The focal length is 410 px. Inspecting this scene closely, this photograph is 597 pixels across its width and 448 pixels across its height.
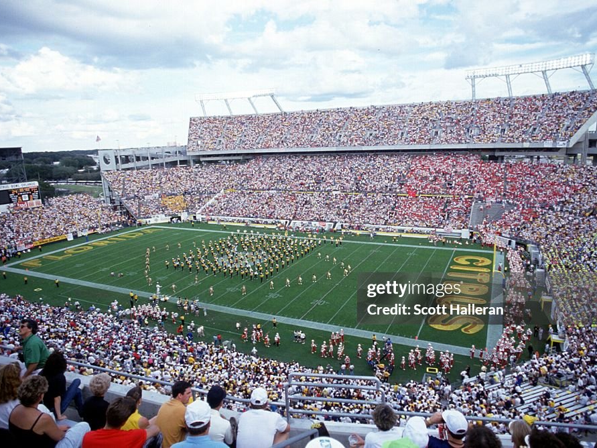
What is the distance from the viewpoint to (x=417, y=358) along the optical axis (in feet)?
46.5

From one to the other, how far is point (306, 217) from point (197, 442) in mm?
35763

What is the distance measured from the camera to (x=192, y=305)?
62.7 feet

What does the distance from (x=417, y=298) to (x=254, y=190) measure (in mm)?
29316

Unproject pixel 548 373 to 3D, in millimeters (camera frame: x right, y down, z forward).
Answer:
(7035, 4218, 11796)

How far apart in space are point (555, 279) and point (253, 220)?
86.6ft

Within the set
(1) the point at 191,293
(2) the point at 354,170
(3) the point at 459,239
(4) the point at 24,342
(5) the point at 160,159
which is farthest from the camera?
(5) the point at 160,159

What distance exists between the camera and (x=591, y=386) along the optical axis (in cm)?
1057

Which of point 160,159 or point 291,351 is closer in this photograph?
point 291,351

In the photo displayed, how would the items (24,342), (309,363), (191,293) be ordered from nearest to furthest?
1. (24,342)
2. (309,363)
3. (191,293)

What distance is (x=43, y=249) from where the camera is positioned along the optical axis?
3185cm

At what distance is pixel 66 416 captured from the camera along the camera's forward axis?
457 cm

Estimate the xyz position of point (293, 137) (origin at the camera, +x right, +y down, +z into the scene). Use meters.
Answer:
(-0.62, -11.12, 52.93)

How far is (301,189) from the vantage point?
44.4 m

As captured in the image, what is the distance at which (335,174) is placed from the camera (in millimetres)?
45060

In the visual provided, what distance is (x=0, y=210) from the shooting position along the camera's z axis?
3544 centimetres

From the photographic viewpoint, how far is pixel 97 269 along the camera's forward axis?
25977mm

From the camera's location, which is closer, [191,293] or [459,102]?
[191,293]

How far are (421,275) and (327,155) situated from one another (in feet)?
95.4

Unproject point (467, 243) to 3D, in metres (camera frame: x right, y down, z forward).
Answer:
(12.19, 1.38, 30.15)

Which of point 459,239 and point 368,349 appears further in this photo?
point 459,239

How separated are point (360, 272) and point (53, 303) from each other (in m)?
16.3

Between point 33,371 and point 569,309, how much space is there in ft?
54.7
